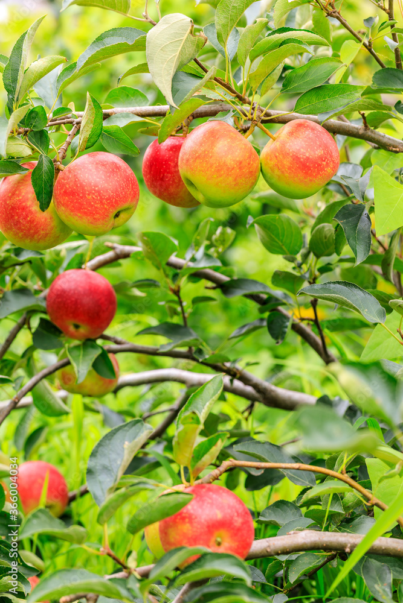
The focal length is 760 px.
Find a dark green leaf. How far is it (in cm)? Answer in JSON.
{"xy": [114, 457], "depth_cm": 65.1}
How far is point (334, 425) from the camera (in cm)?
46.3
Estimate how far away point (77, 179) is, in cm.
72.6
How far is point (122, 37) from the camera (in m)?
0.728
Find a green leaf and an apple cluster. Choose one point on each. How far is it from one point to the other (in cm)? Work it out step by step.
Green leaf: pixel (170, 50), depth ≈ 66.0 cm
Apple cluster: pixel (238, 164), depth ≈ 72.1 cm
Gap across the image ≈ 10.8 cm
Depth gap = 72.1 - 66.0 = 6.1 cm
Straight-line distance = √(gap across the image² + depth gap²) = √(10.8² + 6.1²) = 12.4 cm
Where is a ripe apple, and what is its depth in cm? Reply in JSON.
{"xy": [209, 523], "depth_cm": 61.5}
